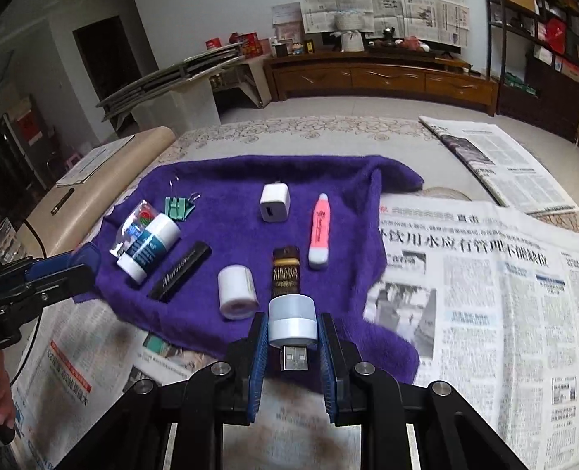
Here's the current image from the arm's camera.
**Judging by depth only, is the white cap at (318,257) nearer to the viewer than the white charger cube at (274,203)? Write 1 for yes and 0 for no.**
1

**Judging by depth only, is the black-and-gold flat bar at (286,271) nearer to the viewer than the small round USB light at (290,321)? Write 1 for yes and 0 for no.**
0

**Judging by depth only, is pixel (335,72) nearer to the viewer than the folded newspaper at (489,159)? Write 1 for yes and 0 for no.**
0

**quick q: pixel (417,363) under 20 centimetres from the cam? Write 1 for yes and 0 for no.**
1

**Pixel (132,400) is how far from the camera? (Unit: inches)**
Around 2.1 inches.

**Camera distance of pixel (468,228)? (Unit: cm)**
Around 20.6 centimetres.

